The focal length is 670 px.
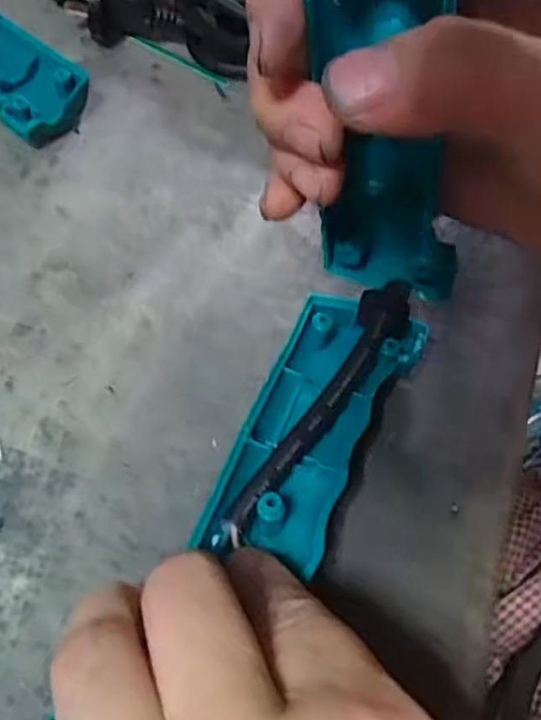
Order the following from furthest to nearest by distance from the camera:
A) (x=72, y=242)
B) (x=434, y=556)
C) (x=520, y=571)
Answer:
(x=520, y=571), (x=72, y=242), (x=434, y=556)

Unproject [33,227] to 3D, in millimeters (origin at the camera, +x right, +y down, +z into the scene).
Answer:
(-97, -54, 276)

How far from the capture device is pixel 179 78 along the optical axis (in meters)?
0.33

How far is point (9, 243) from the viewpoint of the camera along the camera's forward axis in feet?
0.89

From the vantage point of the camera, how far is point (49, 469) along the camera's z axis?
218mm

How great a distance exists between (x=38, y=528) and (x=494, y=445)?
0.493ft

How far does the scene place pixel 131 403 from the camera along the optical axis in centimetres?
23.3

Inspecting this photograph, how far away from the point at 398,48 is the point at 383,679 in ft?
0.40

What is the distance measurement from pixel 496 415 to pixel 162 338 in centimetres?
12.4

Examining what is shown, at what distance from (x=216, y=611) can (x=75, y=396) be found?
0.13 metres

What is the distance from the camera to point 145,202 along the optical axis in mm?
284

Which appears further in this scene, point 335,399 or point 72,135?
point 72,135

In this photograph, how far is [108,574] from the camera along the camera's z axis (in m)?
0.20

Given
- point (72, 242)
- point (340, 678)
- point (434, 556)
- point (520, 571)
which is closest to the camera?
point (340, 678)

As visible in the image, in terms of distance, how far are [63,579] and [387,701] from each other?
4.75 inches

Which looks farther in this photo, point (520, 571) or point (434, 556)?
point (520, 571)

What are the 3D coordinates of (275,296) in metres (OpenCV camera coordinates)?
(0.002, -0.025, 0.262)

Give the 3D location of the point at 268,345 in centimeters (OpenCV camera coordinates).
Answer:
(-0.1, -0.5, 24.8)

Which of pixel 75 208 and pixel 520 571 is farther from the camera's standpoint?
pixel 520 571

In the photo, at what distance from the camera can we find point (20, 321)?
0.822 ft

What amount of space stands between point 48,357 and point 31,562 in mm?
74

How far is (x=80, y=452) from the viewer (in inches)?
8.76

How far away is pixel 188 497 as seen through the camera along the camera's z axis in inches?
8.49
